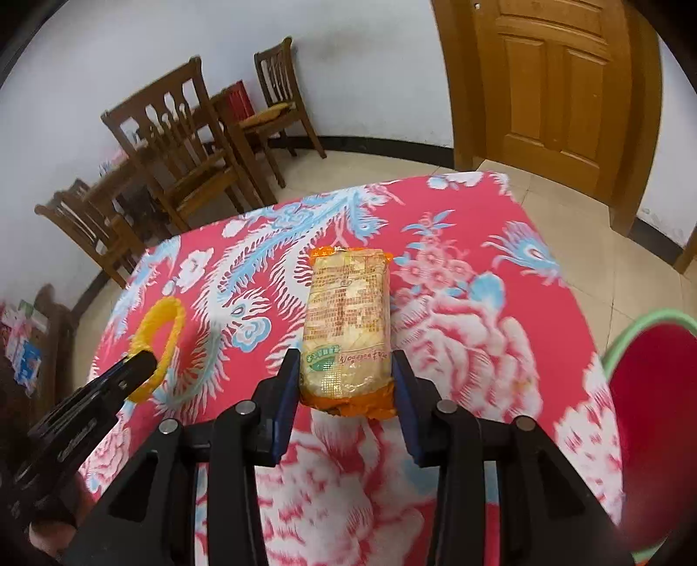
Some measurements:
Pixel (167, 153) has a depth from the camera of 75 cm.
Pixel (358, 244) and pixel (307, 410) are 15 cm apart.
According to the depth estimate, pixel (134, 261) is 134 cm from the camera.
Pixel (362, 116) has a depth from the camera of 137 cm.
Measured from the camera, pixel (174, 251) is 35 cm away.
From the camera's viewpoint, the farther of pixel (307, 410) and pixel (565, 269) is pixel (565, 269).
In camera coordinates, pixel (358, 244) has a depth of 25 cm.
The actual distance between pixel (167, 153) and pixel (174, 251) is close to 73 cm.
